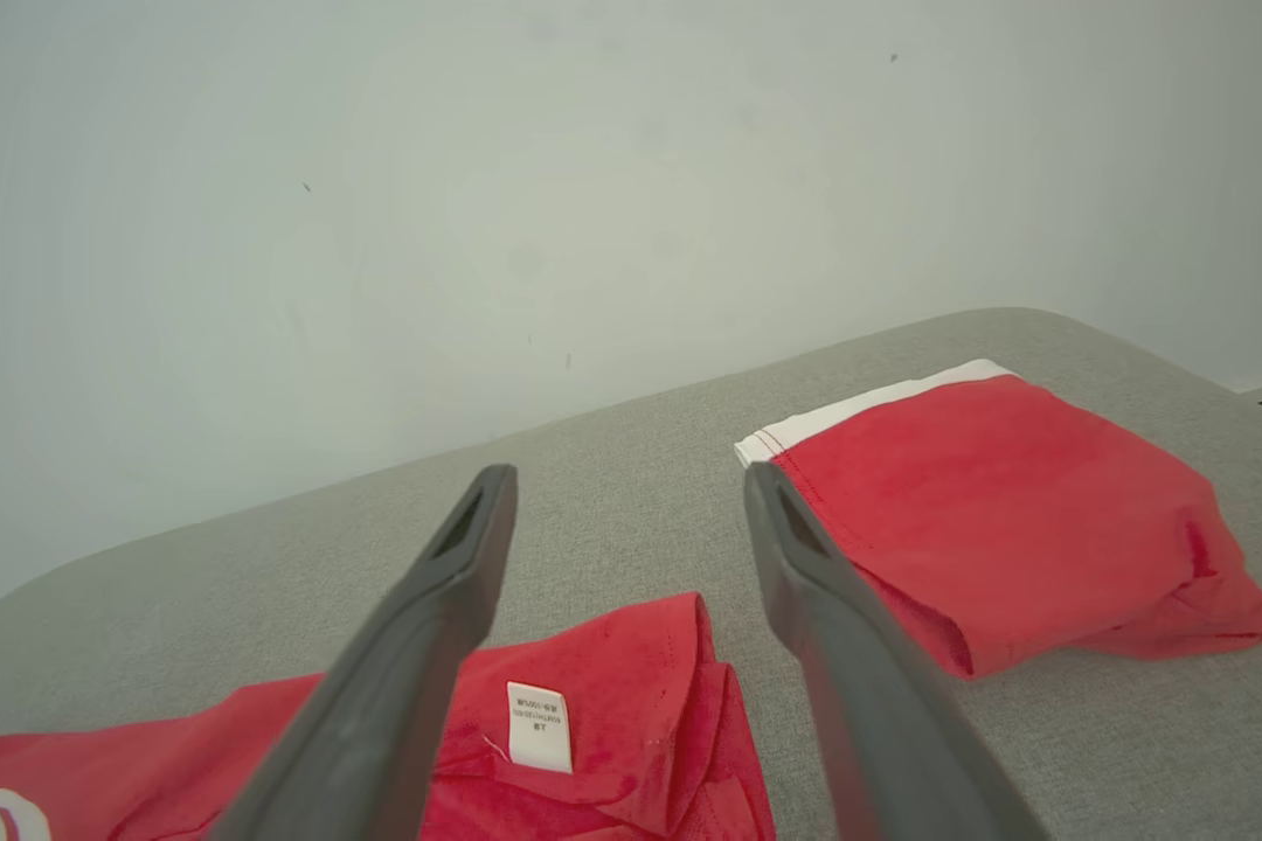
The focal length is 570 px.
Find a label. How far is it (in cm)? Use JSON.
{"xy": [538, 704], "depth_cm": 21.5}
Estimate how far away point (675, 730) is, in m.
0.210
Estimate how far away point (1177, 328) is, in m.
0.666
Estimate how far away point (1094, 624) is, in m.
0.173
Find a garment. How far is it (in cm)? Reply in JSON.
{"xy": [1031, 533], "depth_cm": 21.4}
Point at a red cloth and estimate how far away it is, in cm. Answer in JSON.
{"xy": [138, 780], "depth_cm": 23.1}
